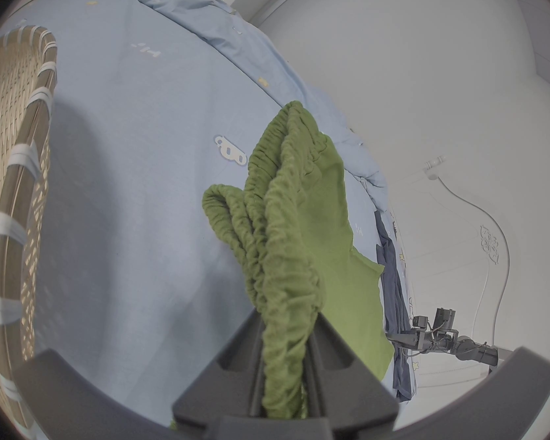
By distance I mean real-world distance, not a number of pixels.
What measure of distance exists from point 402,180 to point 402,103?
0.702 meters

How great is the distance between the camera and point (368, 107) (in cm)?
116.1

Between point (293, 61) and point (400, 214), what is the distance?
54.62 inches

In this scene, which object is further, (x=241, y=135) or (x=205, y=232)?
(x=241, y=135)

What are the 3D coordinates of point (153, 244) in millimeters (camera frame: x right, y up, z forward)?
(-95, -19, 115)

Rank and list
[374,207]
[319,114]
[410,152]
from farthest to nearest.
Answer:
[410,152], [374,207], [319,114]

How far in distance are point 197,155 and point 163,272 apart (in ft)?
0.410

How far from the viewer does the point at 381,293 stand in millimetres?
448

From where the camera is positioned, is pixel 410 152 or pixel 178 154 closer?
pixel 178 154

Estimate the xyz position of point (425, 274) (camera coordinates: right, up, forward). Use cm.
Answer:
(85.2, -31.6, 73.2)

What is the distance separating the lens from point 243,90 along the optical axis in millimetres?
287

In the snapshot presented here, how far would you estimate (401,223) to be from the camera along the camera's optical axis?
3.213 ft

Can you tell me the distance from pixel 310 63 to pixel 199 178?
1.437m

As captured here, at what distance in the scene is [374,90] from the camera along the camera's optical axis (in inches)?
40.51

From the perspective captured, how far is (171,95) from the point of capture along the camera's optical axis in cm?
16.6

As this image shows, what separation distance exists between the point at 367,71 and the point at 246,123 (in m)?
1.403

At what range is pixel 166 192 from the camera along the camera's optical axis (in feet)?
0.446

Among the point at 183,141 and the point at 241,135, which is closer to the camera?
the point at 183,141

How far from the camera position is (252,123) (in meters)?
0.266

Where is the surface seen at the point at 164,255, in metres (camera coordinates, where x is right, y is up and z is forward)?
(-0.087, -0.027, 0.119)

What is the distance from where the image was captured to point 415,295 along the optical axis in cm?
72.4

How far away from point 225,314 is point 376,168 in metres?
0.851

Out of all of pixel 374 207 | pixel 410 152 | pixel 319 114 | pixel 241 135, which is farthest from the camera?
pixel 410 152
